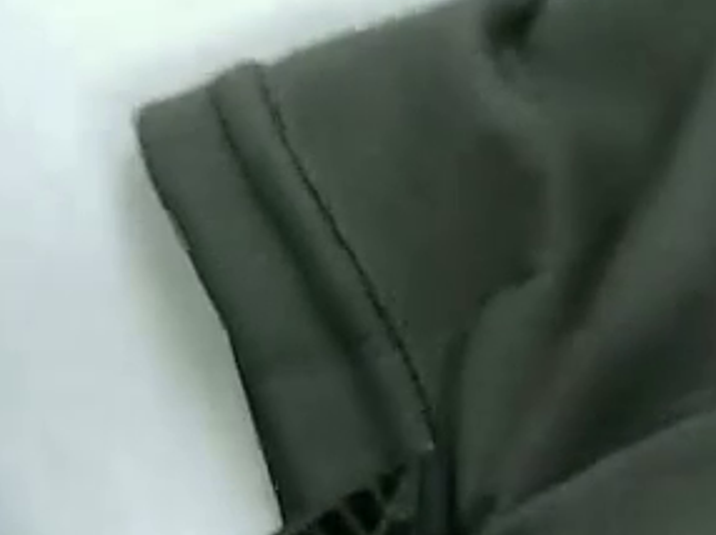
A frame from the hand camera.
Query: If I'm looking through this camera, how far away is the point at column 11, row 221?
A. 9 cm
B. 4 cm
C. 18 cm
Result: C
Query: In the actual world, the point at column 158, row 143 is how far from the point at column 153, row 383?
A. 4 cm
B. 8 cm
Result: A
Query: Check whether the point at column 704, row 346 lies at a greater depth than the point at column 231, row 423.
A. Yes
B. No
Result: B
